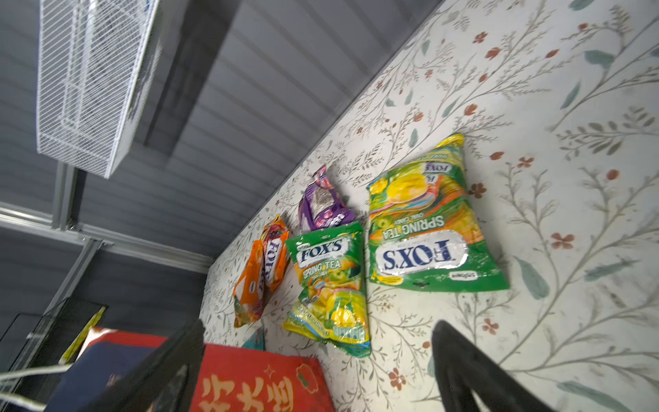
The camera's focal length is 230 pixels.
<question>How far in front of the tool tip does the purple packet at pixel column 323, row 212 sit along the gripper's axis, ignoring sideways offset (metres)?</question>
<answer>Approximately 0.274 m.</answer>
<question>Whether the purple packet at pixel column 323, row 212 is to the gripper's right. True or false?</question>
<answer>True.</answer>
<question>Find the left/right offset of the green packet at pixel column 328, row 316 relative to the tips of the gripper. Report lengths in metres.</question>
<answer>I'd say 0.016 m to the right.</answer>
<question>How far past the fingertips, in the pointing direction, is the green packet at pixel column 328, row 316 (metres)?</question>
<answer>0.144 m ahead.</answer>
